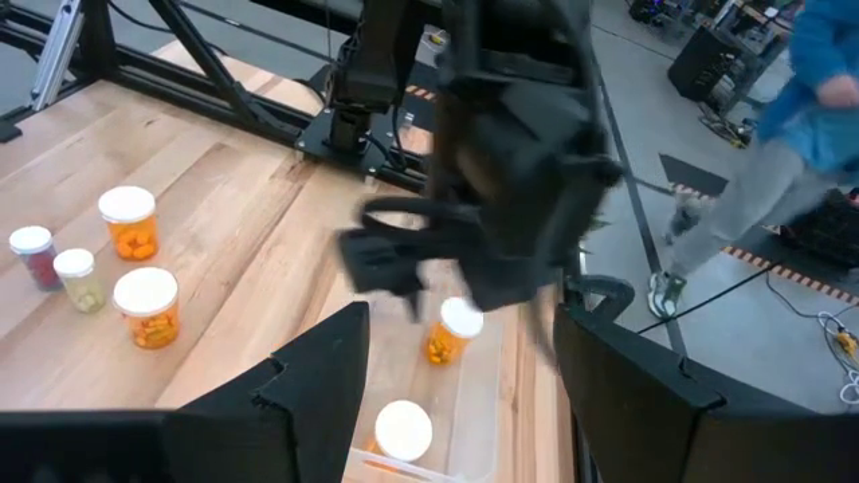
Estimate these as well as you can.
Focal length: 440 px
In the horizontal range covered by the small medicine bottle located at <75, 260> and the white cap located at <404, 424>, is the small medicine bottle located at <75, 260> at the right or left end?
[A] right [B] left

[B] left

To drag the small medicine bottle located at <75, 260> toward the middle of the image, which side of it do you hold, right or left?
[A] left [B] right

[B] right

